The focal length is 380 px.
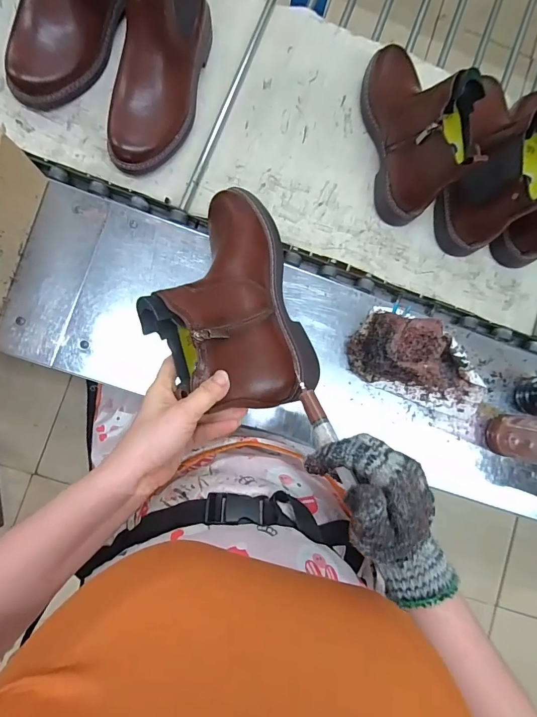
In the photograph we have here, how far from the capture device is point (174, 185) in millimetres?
539

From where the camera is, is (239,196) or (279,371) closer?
(279,371)

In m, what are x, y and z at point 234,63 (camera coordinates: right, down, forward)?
(-0.051, -0.438, 0.561)

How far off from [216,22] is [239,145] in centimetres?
18.3

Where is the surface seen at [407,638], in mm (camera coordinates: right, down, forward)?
(81, 163, 220)

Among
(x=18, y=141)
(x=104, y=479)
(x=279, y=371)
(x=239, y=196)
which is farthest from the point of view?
(x=18, y=141)

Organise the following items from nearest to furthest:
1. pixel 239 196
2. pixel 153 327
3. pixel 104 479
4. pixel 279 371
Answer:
1. pixel 104 479
2. pixel 153 327
3. pixel 279 371
4. pixel 239 196

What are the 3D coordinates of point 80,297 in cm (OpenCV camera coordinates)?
(-24.3, -7.8, 48.7)

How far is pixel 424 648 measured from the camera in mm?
221

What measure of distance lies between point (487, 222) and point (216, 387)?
434 mm

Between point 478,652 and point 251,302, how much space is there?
1.180 ft

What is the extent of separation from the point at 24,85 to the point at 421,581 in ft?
2.343

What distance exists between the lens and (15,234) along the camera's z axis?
0.451m

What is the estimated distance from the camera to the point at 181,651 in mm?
175

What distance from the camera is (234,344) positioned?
1.167ft

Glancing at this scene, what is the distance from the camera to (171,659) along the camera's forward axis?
0.565 feet

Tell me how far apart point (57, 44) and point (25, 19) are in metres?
0.037

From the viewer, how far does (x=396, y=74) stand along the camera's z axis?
522 millimetres

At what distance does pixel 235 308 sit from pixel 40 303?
11.08 inches

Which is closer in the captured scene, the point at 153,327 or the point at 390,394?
the point at 153,327

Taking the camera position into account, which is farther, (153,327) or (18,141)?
(18,141)

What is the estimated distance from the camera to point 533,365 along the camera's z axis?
0.552 metres

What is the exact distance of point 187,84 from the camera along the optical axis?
510 millimetres
